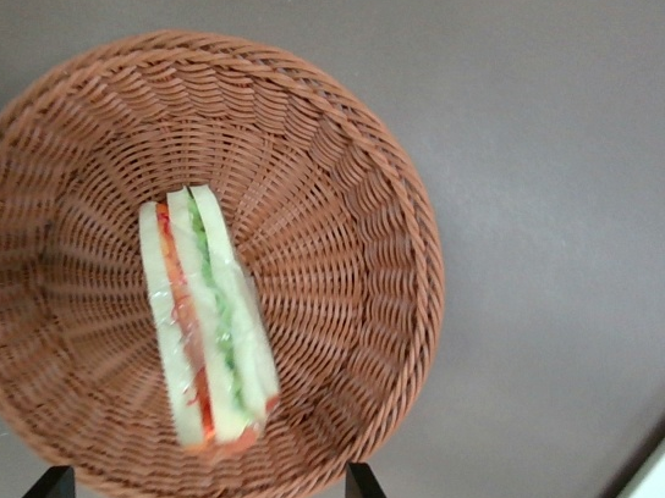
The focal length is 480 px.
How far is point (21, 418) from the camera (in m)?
0.298
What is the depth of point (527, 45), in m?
0.292
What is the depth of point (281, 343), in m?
0.320
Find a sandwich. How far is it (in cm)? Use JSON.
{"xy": [207, 322], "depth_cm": 23.7}
